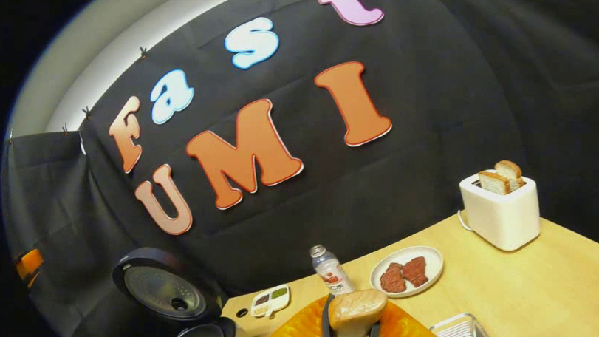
What's the depth of the surface at column 307, row 178 in this frame? Answer: Seen from the camera, the surface at column 307, row 178 lies at a depth of 0.778 m.
Depth reading at the surface at column 436, row 103? Answer: The surface at column 436, row 103 has a depth from the camera of 0.684 m.
Between the surface at column 381, row 213 and the surface at column 176, row 253, how far is it? Answer: The real-world distance between the surface at column 176, row 253 and the surface at column 381, row 213 is approximately 0.921 m.
Find out if the surface at column 381, row 213 is farther than 2 m from the camera
True or false? Answer: false
